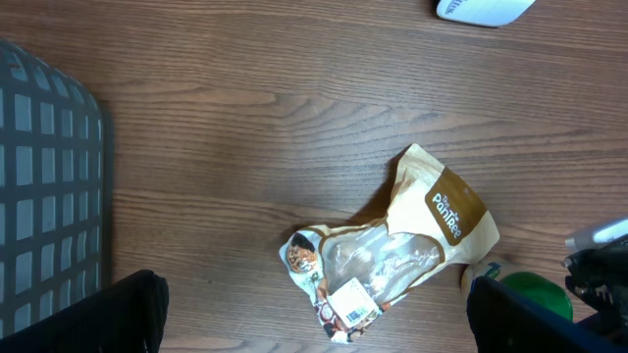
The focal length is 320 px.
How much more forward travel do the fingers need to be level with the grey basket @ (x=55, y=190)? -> Counting only the direction the gripper points, the grey basket @ (x=55, y=190) is ahead of the jaw tips by 13.9 centimetres.
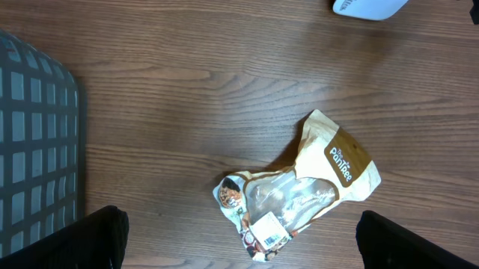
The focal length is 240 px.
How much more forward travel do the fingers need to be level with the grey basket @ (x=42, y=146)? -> Counting only the direction the gripper points, the grey basket @ (x=42, y=146) is ahead of the jaw tips by 13.9 centimetres.
